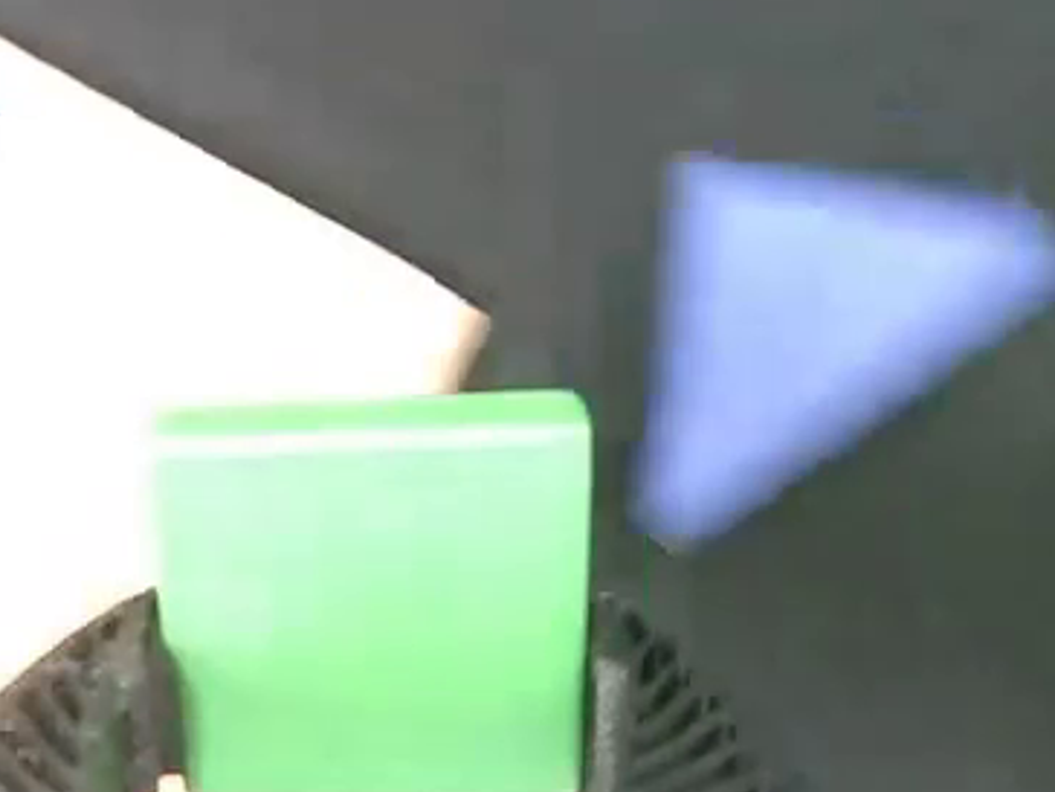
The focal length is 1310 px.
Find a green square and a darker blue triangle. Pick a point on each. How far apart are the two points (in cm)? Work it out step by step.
Green square: at (372, 578), depth ≈ 12.1 cm
Darker blue triangle: at (830, 314), depth ≈ 17.3 cm
Offset across the image ≈ 6.8 cm
Depth offset = 17.3 - 12.1 = 5.2 cm
Distance = √(offset across the image² + depth offset²) = √(6.8² + 5.2²) = 8.6 cm
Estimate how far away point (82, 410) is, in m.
0.18
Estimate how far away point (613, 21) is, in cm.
17.6
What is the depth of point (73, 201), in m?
0.18
